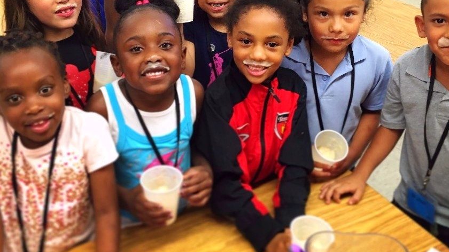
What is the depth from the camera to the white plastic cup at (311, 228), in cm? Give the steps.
Edge pixels: (292, 242), (326, 221)
Physical size parallel to the image plane ≈ 7.9 cm
Size in pixels = sqrt((326 - 292)^2 + (242 - 221)^2) = 40 px
Focal length ≈ 460 px
Depth = focal length * physical size / size in pixels = 460 * 7.9 / 40 = 90.8 cm
